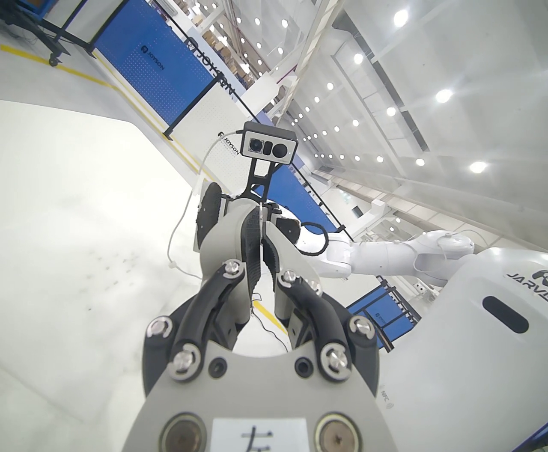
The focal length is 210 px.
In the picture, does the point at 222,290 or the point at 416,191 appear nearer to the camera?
the point at 222,290

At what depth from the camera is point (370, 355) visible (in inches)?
2.56

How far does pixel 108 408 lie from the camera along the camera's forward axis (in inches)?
7.44

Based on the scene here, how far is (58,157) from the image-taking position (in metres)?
0.320

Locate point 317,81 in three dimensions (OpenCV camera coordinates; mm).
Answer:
(1347, -3776, 5182)

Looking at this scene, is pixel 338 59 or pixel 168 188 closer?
pixel 168 188

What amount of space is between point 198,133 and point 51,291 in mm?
3159

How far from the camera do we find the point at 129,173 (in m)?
0.464

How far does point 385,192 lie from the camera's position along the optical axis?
608.5 centimetres

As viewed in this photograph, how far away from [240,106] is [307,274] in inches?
149.04

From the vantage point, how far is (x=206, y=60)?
2.731 m

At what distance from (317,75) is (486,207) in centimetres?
481.6

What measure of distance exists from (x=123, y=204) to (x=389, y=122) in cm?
549.8

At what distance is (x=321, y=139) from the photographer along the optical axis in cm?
656.5

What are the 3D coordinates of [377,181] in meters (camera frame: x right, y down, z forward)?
(3.418, -1.390, 6.173)

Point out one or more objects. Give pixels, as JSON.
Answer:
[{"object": "thin silver key", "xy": [261, 224]}]

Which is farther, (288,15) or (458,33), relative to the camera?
(288,15)

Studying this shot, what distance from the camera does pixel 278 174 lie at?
3176 mm
